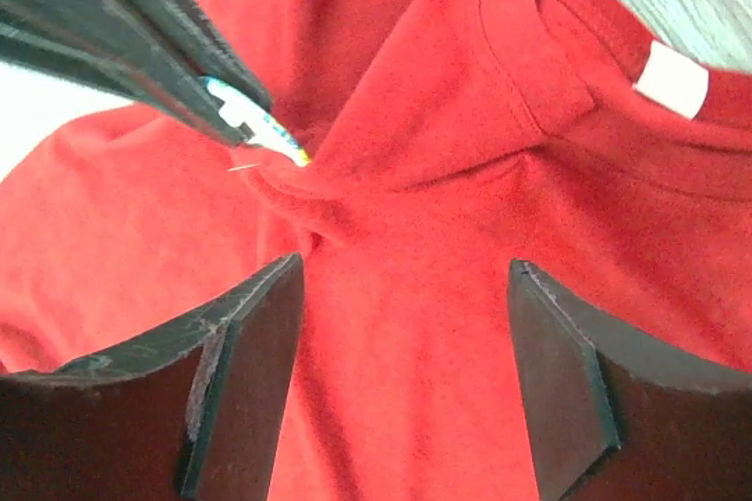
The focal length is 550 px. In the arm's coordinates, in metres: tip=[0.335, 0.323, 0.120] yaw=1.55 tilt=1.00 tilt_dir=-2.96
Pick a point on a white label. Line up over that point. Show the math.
White label: pixel (674, 81)
Where the gripper would land: (472, 267)
Gap right in the picture ≈ 0.084 m
Gap up in the picture ≈ 0.072 m
Picture right, in the arm's axes = (cos(yaw), sin(yaw)) = (cos(1.55), sin(1.55)) = (0.021, 1.000)
Picture up, in the arm's axes = (-sin(yaw), cos(yaw)) = (-1.000, 0.021)
Move = gap right × picture right + gap up × picture up = 0.084 × (0.021, 1.000) + 0.072 × (-1.000, 0.021) = (-0.070, 0.086) m
Goal = tip + move = (0.335, 0.323) + (-0.070, 0.086) = (0.265, 0.409) m
Length of the move = √((-0.070)² + 0.086²) = 0.111 m
Lined up already (within 0.02 m)? 0.111 ≥ 0.02, so no
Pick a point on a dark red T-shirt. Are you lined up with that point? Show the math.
Dark red T-shirt: pixel (451, 82)
Where the gripper would land: (472, 267)
Gap right in the picture ≈ 0.004 m
Gap up in the picture ≈ 0.068 m
Picture right, in the arm's axes = (cos(yaw), sin(yaw)) = (cos(1.55), sin(1.55)) = (0.021, 1.000)
Picture up, in the arm's axes = (-sin(yaw), cos(yaw)) = (-1.000, 0.021)
Move = gap right × picture right + gap up × picture up = 0.004 × (0.021, 1.000) + 0.068 × (-1.000, 0.021) = (-0.068, 0.005) m
Goal = tip + move = (0.335, 0.323) + (-0.068, 0.005) = (0.267, 0.328) m
Length of the move = √((-0.068)² + 0.005²) = 0.068 m
Lined up (within 0.02 m)? 0.068 ≥ 0.02, so no
